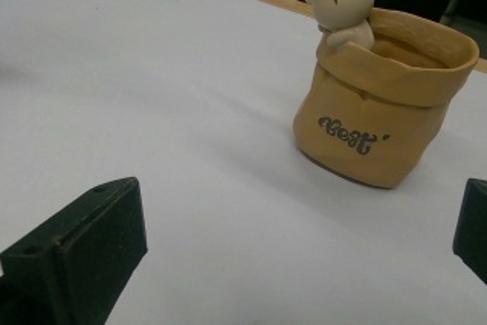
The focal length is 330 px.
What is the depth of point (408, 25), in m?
0.19
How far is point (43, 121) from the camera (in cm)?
21.9
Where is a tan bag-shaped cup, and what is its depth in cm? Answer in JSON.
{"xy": [371, 113], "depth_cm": 16.3}
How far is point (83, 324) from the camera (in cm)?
6.5
